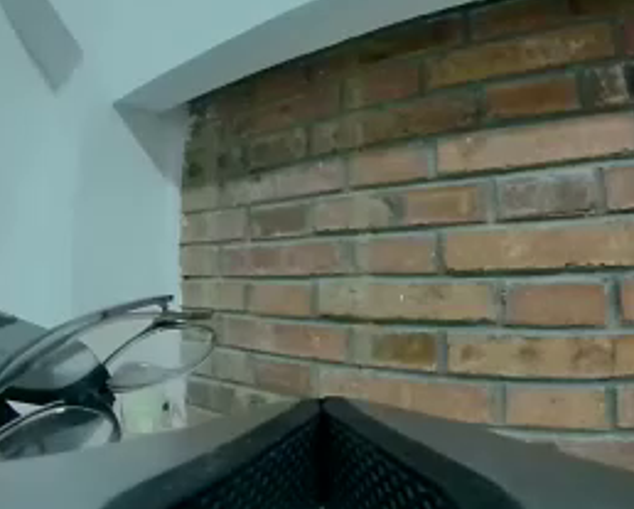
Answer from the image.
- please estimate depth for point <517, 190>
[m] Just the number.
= 0.381
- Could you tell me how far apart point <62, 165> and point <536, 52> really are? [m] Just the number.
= 0.725
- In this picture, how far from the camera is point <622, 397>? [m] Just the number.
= 0.314
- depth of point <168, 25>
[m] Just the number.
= 0.477
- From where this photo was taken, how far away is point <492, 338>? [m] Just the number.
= 0.391
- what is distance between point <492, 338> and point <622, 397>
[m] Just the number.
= 0.158
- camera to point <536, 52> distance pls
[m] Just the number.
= 0.363
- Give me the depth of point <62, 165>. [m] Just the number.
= 0.547
